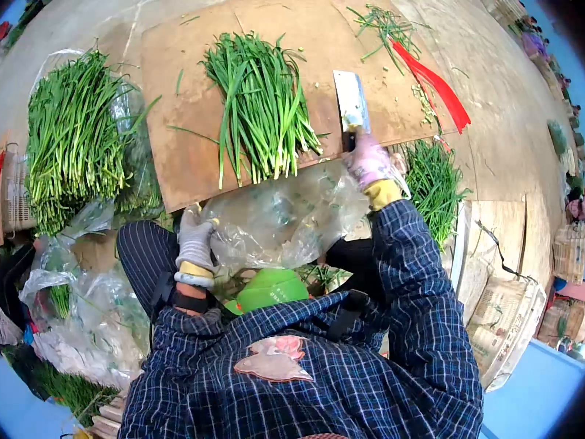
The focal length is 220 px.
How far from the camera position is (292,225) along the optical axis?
68.4 centimetres

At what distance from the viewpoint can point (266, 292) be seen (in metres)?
0.564

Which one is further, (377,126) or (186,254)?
(377,126)

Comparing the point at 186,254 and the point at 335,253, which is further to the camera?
the point at 335,253

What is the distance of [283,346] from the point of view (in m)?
0.267

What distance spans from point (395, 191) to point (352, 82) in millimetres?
308

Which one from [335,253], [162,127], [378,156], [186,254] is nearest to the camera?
[186,254]

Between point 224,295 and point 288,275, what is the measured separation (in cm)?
34.4

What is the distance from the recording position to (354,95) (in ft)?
1.533

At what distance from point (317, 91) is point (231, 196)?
1.186 ft

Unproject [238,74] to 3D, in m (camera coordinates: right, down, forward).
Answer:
(-0.110, -0.314, 0.401)

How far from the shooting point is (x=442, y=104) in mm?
511

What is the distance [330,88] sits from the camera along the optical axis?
18.17 inches

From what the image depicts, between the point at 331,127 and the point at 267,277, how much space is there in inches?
16.11

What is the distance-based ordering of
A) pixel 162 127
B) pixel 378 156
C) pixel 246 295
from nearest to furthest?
1. pixel 378 156
2. pixel 162 127
3. pixel 246 295

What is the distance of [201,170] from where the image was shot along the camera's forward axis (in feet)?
1.436

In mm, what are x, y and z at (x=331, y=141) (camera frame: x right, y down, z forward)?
(87, -171, 466)

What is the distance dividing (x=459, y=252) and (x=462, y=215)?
0.197 metres

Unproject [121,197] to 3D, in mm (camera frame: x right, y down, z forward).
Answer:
(-491, -66, 505)

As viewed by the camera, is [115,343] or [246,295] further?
[115,343]

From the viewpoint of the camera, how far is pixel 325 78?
45.9 cm

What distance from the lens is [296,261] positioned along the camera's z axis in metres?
0.518

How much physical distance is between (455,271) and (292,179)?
101.6 centimetres
